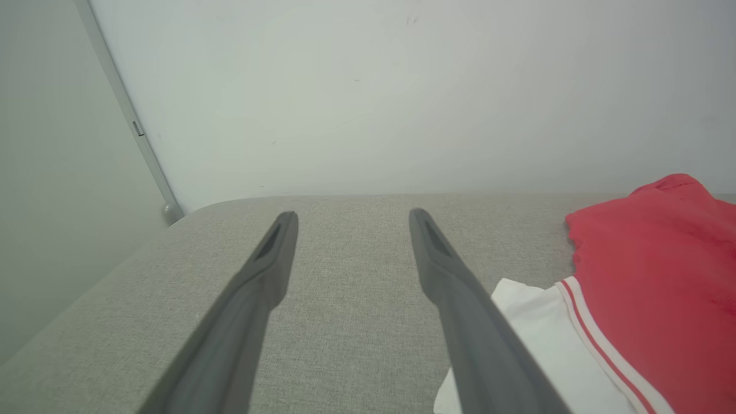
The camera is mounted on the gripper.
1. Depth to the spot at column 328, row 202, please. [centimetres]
45.7 cm
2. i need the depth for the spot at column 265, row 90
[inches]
23.6 in
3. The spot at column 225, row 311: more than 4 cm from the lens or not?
yes
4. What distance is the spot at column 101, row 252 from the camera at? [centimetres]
59.9 cm
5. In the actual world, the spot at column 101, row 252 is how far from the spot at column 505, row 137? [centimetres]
90.2 cm
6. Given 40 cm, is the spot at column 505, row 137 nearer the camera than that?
no
